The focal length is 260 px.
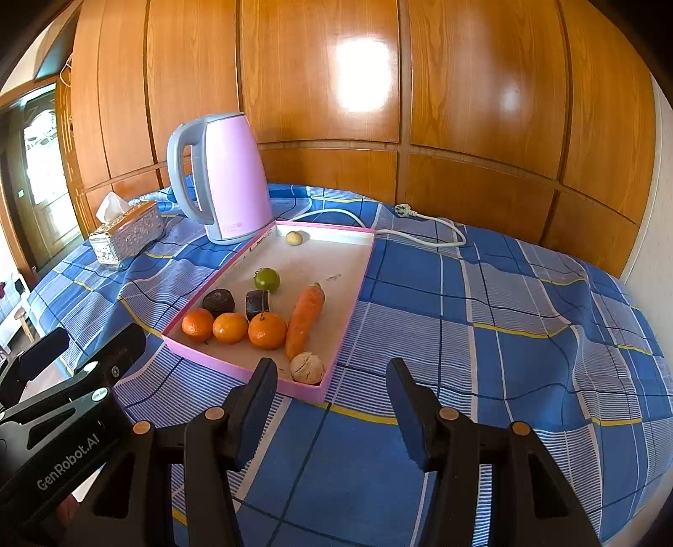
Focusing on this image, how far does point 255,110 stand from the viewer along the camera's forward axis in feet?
1.59

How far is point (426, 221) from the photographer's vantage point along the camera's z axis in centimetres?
49.1

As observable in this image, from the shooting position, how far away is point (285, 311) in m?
0.31

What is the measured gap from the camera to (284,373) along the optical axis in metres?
0.23

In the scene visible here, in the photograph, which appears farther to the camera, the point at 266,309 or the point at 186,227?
the point at 186,227

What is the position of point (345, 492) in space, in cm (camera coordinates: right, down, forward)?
(1.1, 14.9, 15.2)

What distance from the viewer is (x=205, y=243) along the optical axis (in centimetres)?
46.3

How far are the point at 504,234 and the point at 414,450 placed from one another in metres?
0.57

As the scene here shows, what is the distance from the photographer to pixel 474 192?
0.47 m

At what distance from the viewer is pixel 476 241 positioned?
1.465 feet

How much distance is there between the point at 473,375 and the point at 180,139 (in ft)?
1.63

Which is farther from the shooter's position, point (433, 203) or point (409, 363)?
point (433, 203)

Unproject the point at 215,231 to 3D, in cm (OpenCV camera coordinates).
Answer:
(-21.1, -11.3, 43.3)

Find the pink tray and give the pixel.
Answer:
[340, 336]

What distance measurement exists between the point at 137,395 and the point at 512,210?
0.73 metres

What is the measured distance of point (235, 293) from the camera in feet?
1.09

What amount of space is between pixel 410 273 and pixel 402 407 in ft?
1.01

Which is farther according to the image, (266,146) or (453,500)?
(266,146)
